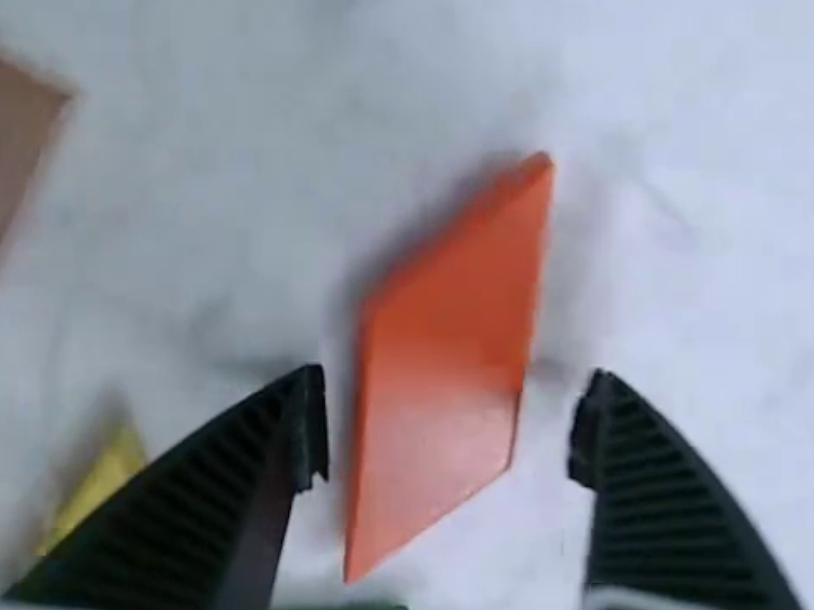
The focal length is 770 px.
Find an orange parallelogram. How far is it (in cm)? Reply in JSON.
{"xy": [447, 368], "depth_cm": 11.6}
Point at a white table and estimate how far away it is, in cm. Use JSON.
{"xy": [653, 45], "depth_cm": 10.8}
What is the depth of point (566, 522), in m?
0.133
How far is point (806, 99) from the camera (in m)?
0.110
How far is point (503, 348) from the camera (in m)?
0.116
